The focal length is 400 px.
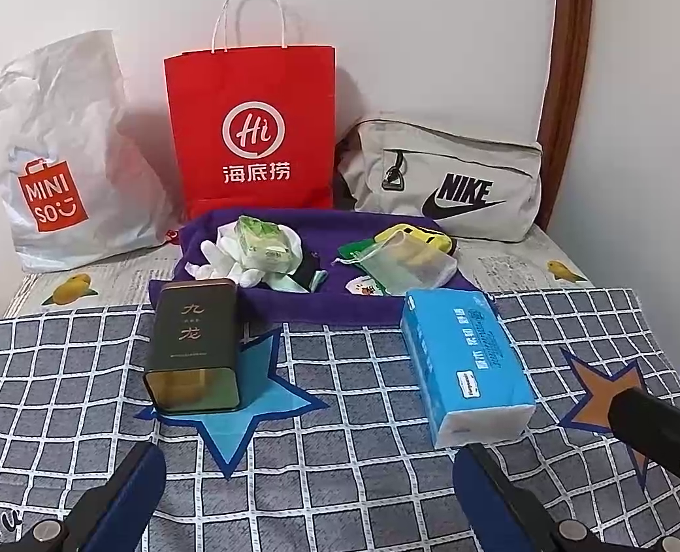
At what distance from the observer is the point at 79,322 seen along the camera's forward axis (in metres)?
0.384

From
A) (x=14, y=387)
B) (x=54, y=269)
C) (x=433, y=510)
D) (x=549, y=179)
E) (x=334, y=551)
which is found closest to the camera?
(x=334, y=551)

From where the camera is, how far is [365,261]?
19.80 inches

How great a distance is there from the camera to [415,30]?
0.601 metres

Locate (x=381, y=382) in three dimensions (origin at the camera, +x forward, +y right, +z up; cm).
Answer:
(37.7, 4.1, -10.2)

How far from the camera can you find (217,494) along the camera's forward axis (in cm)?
26.3

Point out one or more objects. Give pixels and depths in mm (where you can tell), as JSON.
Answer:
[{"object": "red paper bag", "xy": [255, 127], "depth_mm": 520}, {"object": "purple cloth", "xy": [356, 303], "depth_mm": 422}, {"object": "grey NIKE pouch", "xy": [447, 183], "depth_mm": 587}, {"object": "dark tin", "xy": [194, 357], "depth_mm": 304}, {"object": "clear pouch", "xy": [411, 254]}, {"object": "blue tissue pack", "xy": [464, 365], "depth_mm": 322}]

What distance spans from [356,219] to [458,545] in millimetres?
450

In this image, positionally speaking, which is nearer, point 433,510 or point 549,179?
point 433,510

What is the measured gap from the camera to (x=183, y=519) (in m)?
0.241

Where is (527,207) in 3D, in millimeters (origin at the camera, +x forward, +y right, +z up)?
(630, 320, 125)

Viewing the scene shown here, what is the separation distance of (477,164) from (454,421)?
43.9 centimetres

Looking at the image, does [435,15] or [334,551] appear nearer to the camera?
[334,551]

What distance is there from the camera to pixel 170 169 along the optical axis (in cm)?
62.7

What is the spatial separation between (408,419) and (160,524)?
0.230 metres

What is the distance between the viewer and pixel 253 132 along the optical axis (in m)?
0.524

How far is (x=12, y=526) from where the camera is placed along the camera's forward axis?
194mm

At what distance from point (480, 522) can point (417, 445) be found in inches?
9.84
